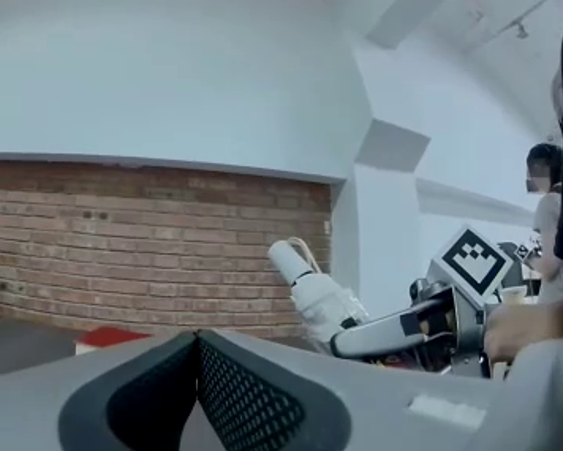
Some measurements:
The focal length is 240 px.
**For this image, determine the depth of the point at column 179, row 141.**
About 85.9 cm.

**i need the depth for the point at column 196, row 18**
Its depth is about 95.8 cm.

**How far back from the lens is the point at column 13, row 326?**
Its depth is about 45.5 cm.

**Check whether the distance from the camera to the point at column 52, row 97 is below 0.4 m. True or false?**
False.

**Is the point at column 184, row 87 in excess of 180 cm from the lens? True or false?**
False.

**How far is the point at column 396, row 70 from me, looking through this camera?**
Approximately 115.4 cm.

